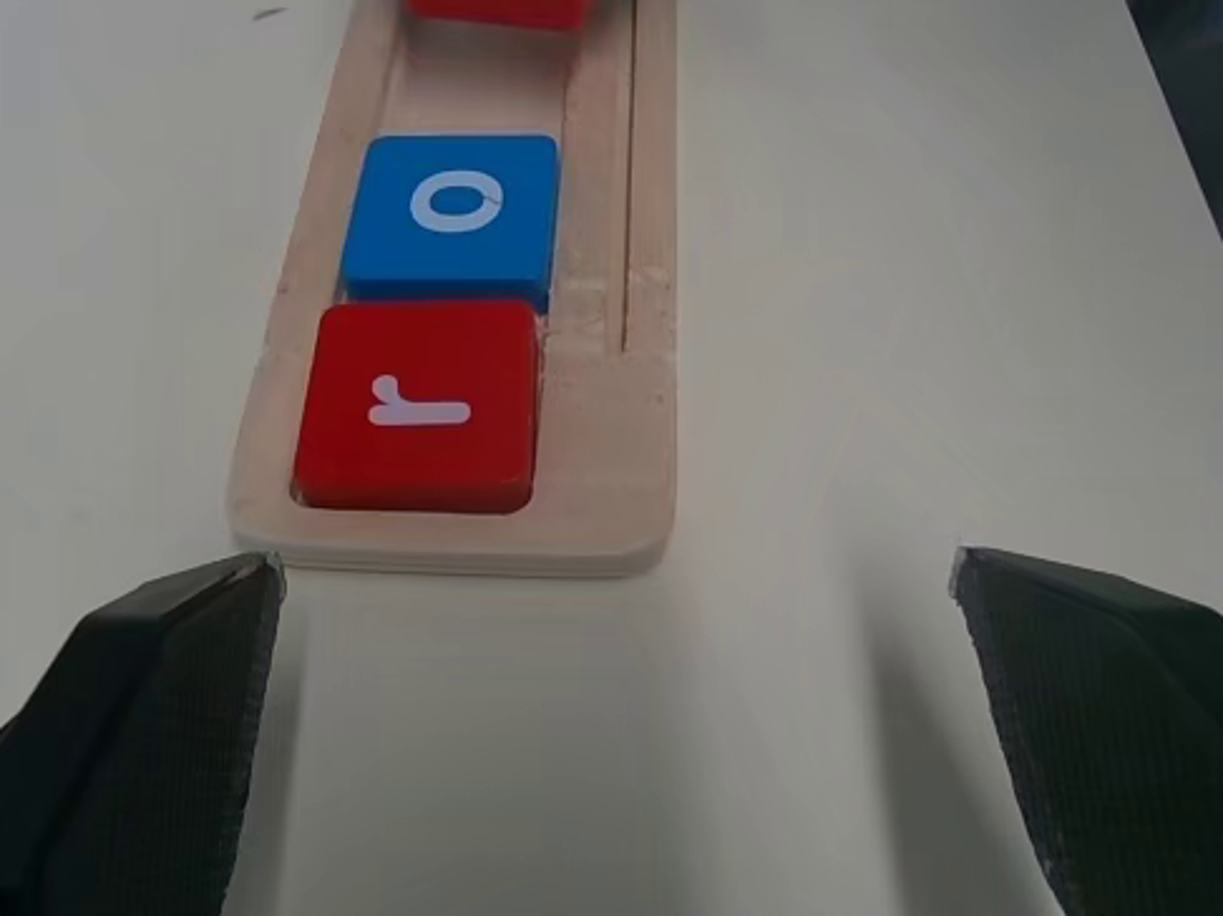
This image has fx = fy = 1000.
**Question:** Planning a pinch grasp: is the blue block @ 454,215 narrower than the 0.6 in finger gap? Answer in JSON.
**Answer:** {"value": false}

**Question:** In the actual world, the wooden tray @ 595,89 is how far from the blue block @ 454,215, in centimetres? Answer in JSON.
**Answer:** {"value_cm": 4.1}

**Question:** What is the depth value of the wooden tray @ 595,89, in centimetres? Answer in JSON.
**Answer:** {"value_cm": 17.1}

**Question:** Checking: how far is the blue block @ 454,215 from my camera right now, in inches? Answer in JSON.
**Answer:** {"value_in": 6.0}

